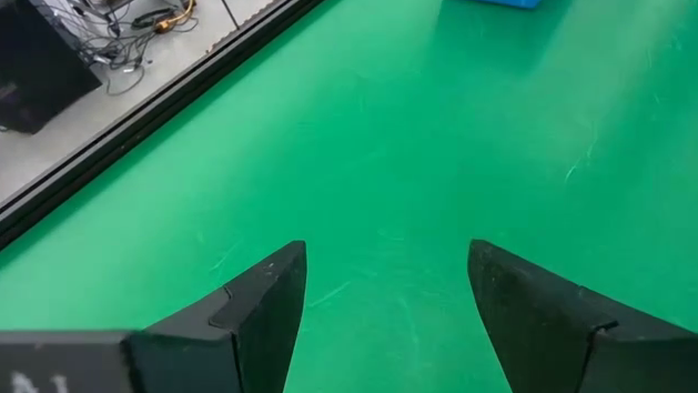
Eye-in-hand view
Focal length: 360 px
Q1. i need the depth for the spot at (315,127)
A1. About 0.282 meters.

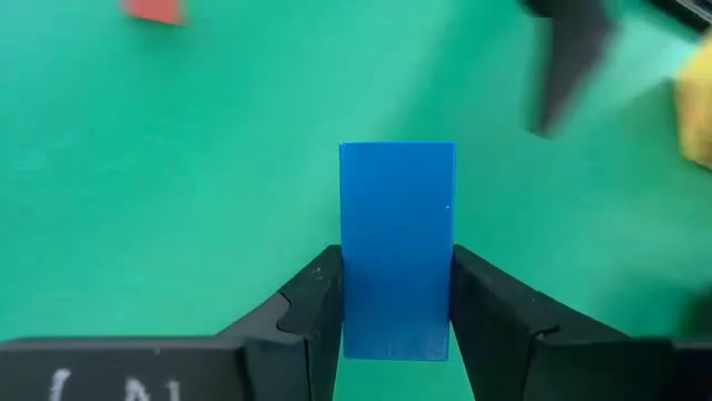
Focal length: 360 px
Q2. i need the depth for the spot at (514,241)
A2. About 0.246 meters.

